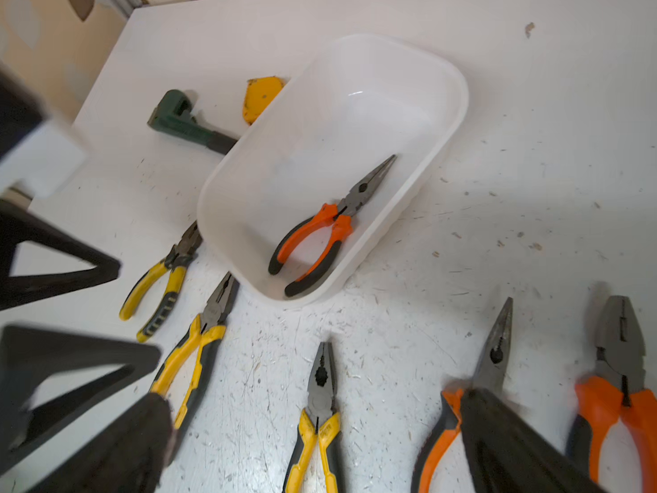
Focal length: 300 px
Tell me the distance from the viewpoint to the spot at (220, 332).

29.4 cm.

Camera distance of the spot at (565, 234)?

25.8 cm.

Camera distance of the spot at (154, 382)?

29.5 cm.

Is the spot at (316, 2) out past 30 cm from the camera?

Yes.

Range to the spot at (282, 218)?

32.5 cm.

